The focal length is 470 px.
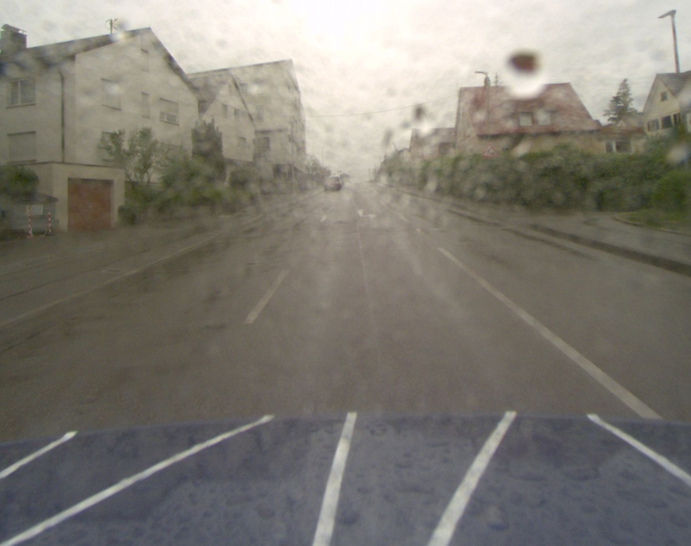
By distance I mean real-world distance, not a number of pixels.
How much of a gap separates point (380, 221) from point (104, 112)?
53.0 ft

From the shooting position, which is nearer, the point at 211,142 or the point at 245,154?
the point at 211,142

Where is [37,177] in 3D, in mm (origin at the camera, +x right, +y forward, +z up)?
(-11788, 17772, 3694)

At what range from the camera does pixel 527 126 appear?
38606mm

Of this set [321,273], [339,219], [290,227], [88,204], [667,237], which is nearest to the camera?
[321,273]

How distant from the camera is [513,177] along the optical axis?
19.8 meters

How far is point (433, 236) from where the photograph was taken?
40.7ft

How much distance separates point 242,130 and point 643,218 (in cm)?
3921

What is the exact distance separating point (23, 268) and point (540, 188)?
57.9 ft

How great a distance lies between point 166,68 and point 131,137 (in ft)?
19.3

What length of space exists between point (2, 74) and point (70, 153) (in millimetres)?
5913

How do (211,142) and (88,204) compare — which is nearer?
(88,204)

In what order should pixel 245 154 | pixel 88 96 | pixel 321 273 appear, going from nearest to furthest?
pixel 321 273, pixel 88 96, pixel 245 154

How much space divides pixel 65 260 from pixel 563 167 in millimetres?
17366

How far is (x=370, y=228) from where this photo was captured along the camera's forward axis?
14611 mm

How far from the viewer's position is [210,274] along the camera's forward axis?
9174 mm

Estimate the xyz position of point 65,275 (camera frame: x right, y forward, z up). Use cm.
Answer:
(-536, 925, 1)

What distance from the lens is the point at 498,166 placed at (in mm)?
20569

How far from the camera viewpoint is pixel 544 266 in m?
8.27

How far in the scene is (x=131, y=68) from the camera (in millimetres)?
24136

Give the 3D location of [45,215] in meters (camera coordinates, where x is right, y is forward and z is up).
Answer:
(-10.70, 16.84, 2.11)

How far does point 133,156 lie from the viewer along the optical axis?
2484cm

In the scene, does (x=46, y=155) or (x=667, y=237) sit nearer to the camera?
(x=667, y=237)
